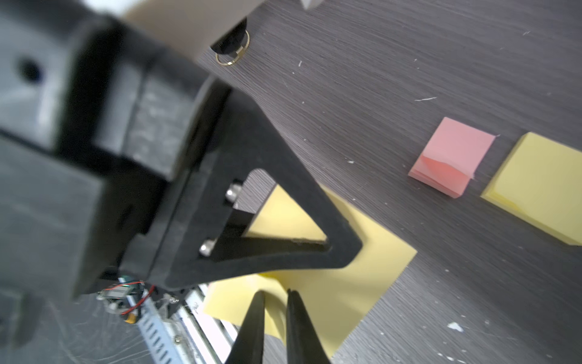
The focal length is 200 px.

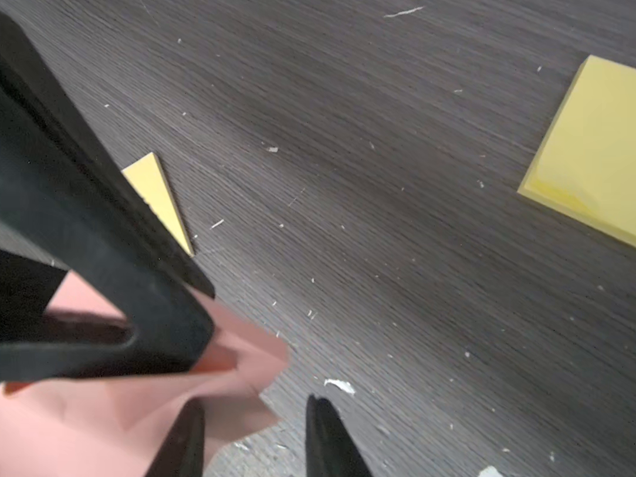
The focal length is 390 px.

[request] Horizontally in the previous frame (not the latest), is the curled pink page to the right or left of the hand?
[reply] right
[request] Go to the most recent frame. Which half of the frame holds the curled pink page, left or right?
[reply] left
